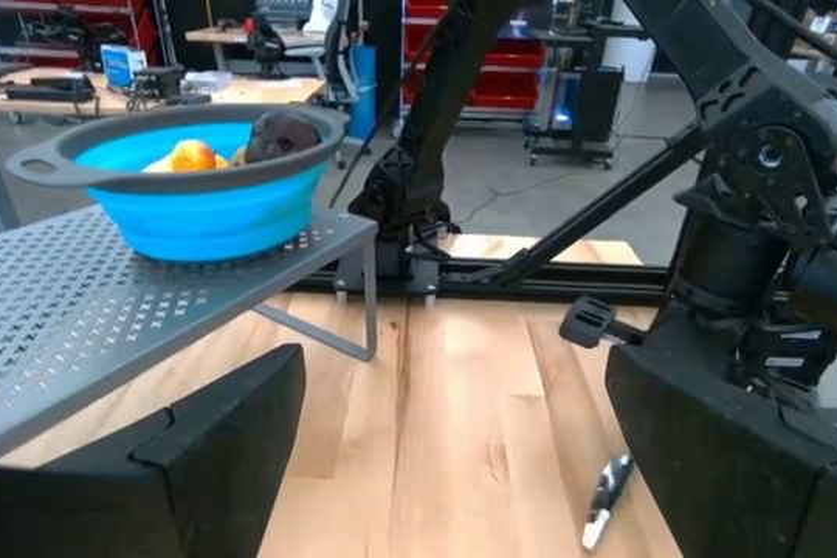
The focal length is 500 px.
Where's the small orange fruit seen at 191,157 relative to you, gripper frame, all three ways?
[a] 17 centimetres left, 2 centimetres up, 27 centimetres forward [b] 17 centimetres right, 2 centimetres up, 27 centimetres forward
a

